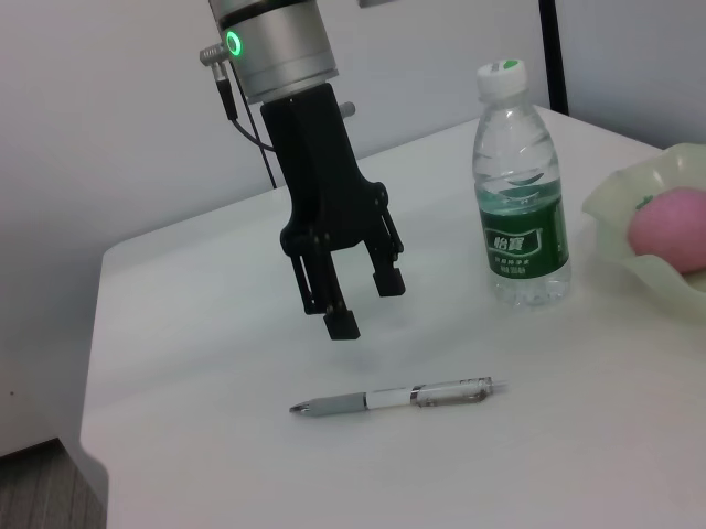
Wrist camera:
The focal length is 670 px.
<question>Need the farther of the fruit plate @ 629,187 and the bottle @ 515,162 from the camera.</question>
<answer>I'd go with the fruit plate.</answer>
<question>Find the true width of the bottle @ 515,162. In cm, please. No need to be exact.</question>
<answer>6 centimeters or so.</answer>
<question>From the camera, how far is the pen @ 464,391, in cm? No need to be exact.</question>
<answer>I'd say 44 centimeters.</answer>
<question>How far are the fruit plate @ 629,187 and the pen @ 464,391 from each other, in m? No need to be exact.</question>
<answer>Just about 0.22 meters.</answer>
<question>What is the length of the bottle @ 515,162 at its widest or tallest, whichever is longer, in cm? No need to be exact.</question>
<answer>It measures roughly 18 centimeters.</answer>
